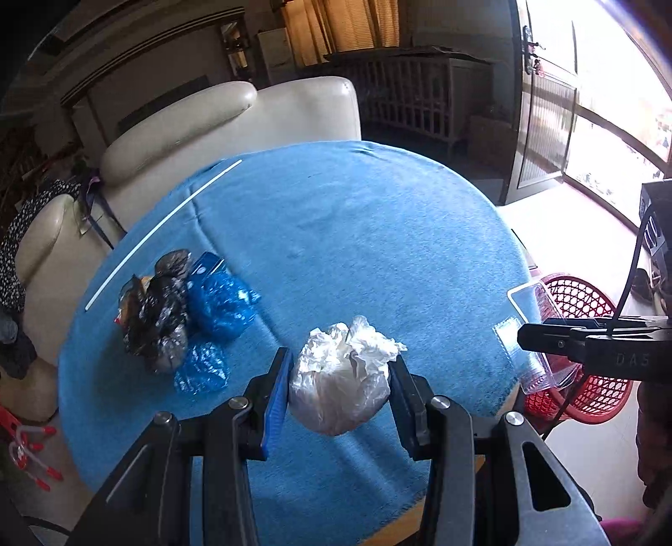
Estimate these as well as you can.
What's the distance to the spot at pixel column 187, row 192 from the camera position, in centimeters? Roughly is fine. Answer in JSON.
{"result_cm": 58}
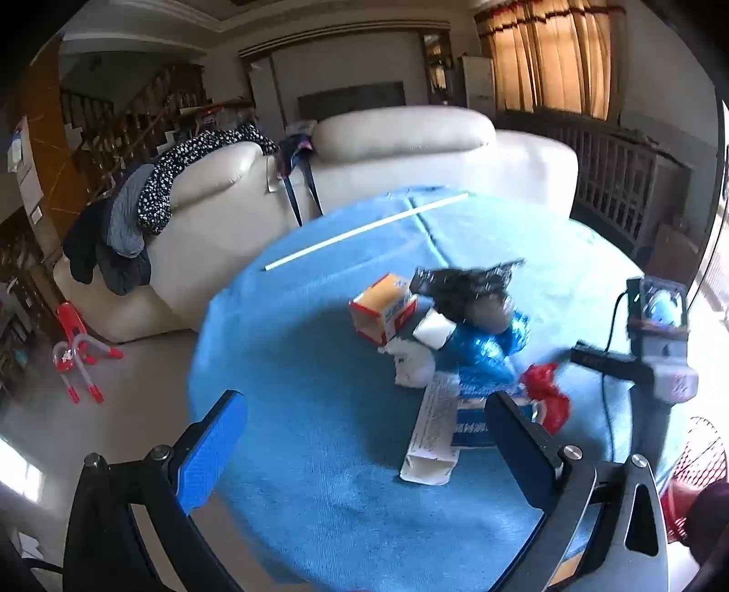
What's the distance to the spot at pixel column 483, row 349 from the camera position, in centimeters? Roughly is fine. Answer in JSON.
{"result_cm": 23}
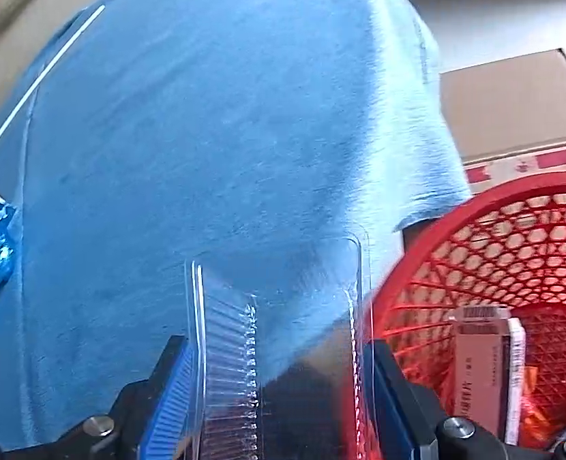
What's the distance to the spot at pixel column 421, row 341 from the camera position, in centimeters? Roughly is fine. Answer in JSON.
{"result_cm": 26}
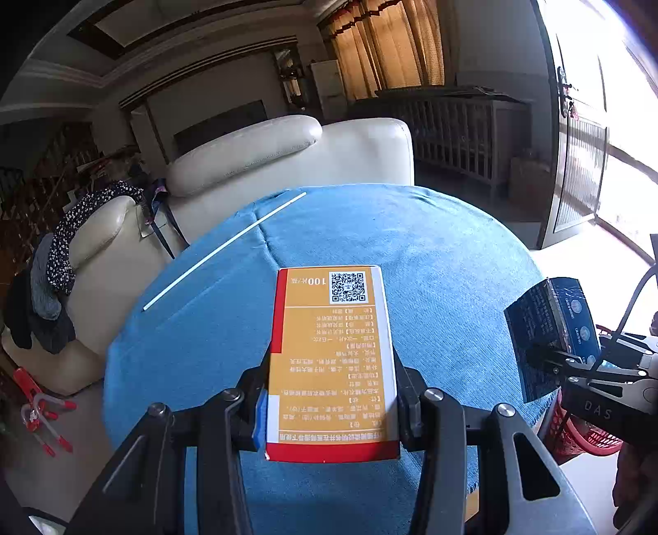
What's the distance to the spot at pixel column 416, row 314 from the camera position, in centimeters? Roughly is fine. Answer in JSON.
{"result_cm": 32}
